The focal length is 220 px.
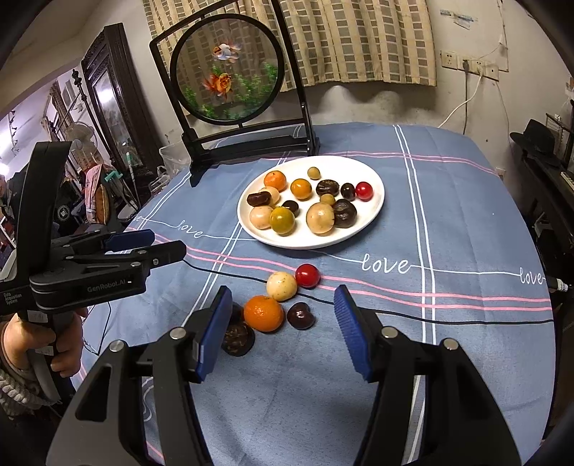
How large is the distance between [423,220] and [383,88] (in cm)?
88.7

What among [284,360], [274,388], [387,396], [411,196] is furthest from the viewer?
[411,196]

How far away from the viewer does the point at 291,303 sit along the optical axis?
10.61 inches

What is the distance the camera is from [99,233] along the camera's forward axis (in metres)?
0.164

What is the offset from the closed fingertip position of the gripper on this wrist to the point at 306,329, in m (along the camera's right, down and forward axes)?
(0.025, 0.075, 0.111)

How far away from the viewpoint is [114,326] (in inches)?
11.48

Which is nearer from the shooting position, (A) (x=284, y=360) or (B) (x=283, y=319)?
(A) (x=284, y=360)

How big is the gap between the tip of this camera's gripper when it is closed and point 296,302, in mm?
150

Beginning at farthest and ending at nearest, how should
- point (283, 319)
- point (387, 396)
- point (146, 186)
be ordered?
point (146, 186)
point (283, 319)
point (387, 396)

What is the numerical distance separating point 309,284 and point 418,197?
0.240 meters

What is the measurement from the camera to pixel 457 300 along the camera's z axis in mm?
193

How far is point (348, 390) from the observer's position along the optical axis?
0.174 metres

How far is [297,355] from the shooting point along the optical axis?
21.9cm

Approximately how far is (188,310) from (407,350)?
1.013 ft

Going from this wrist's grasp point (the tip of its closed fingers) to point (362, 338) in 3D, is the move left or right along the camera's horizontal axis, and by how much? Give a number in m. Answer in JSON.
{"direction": "right", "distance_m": 0.029}

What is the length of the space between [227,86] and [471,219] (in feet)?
1.869

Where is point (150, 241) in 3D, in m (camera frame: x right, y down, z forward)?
(-0.146, 0.008, 0.209)

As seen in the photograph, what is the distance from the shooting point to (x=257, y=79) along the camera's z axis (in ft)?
1.333

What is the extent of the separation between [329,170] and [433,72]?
732 millimetres

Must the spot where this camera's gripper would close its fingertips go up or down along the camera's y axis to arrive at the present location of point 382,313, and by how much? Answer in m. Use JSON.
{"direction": "down", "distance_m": 0.053}

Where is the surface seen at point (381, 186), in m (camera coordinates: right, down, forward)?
(0.159, -0.077, 0.332)

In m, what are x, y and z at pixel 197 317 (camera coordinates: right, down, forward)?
(-0.039, 0.038, 0.089)

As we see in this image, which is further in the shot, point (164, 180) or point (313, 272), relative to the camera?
point (164, 180)

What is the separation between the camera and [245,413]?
17.5cm

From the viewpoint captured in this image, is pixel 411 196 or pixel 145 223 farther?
pixel 145 223

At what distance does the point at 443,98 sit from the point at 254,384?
123.7cm

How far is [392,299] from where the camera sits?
0.754 ft
